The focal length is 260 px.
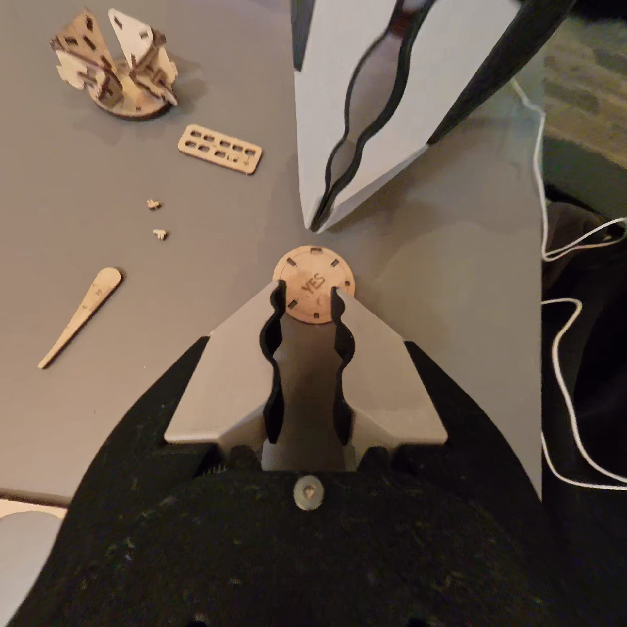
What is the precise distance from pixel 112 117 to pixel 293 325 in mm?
192

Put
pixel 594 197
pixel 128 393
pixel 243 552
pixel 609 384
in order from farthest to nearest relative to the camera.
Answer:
pixel 594 197 → pixel 609 384 → pixel 128 393 → pixel 243 552

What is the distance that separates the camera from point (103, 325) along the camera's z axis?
14.3 centimetres

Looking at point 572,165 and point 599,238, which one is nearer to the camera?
point 599,238

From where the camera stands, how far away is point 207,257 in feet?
0.538

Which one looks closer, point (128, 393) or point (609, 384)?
point (128, 393)

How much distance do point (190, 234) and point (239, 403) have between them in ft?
0.440

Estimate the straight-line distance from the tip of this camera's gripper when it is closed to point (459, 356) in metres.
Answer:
0.106

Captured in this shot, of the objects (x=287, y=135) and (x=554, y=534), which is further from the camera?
(x=287, y=135)

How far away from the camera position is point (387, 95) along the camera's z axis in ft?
0.766

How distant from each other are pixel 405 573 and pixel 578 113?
239.5 centimetres

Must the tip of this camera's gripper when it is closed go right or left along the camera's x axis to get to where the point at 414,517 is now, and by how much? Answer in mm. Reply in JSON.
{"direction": "right", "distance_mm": 18}

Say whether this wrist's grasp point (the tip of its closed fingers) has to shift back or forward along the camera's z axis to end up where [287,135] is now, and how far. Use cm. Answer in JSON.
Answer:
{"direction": "forward", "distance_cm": 5.0}

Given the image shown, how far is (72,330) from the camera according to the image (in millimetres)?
137

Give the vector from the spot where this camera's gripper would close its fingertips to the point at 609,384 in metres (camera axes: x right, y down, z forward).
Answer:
(0.186, 0.059, 0.013)

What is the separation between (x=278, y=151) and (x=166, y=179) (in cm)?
8.1

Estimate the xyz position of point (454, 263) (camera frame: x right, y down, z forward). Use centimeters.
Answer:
(10.4, -3.7, 19.3)

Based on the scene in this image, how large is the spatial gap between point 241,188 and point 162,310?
9.7cm

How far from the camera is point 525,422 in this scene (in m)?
0.165

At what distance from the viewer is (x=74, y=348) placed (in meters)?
0.138

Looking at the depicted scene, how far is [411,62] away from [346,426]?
124mm

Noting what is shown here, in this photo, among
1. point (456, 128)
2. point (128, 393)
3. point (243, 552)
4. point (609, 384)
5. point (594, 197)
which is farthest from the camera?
point (594, 197)

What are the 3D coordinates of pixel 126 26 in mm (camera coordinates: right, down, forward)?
(-120, -185, 169)

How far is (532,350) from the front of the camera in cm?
18.2

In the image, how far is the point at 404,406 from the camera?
2.82 inches

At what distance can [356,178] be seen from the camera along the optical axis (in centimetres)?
11.7

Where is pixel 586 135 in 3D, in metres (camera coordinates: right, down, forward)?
(1.507, -0.985, 1.452)
